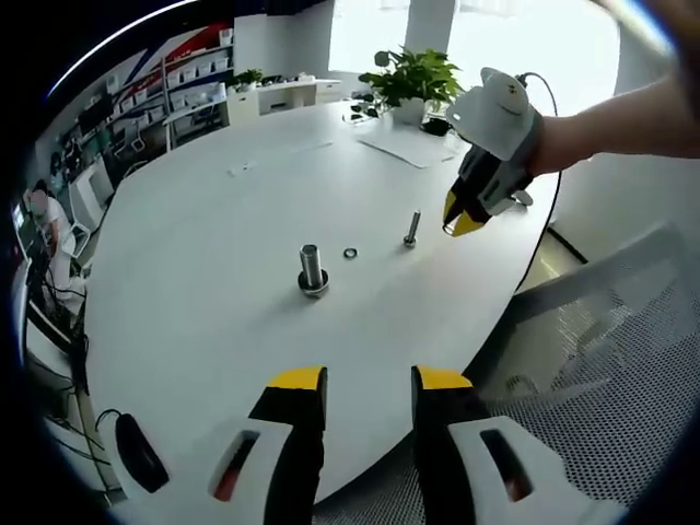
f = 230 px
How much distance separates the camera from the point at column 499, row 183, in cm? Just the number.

19.9

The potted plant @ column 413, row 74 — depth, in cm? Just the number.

64.2

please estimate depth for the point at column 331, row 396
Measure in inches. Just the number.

7.8

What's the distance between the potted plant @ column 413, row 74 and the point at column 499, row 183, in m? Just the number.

0.778

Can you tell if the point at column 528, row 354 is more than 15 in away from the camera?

No.

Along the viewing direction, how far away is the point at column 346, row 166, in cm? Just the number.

49.5

